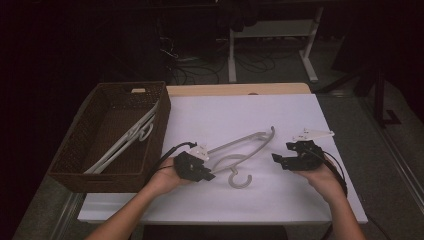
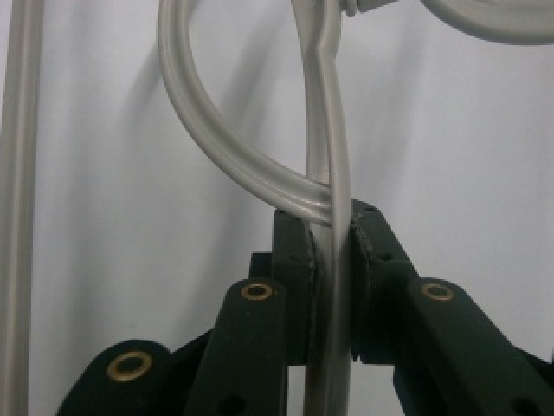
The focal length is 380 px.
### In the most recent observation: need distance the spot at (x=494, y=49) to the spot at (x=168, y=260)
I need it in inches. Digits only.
7.0

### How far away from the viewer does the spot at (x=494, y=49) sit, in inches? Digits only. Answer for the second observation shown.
7.0

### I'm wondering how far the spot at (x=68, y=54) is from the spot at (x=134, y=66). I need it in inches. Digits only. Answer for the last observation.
1.1

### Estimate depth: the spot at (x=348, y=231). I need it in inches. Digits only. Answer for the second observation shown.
3.5

